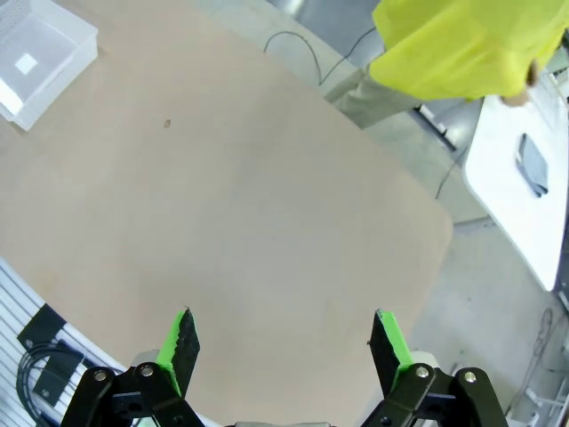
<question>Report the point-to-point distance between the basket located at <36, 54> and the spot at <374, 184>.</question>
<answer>28.5 inches.</answer>
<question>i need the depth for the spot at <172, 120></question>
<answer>19.7 inches.</answer>
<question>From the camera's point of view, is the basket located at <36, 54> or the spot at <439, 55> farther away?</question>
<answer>The spot at <439, 55>.</answer>
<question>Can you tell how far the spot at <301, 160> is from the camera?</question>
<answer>22.3 inches.</answer>
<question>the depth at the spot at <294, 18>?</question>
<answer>64.7 inches.</answer>
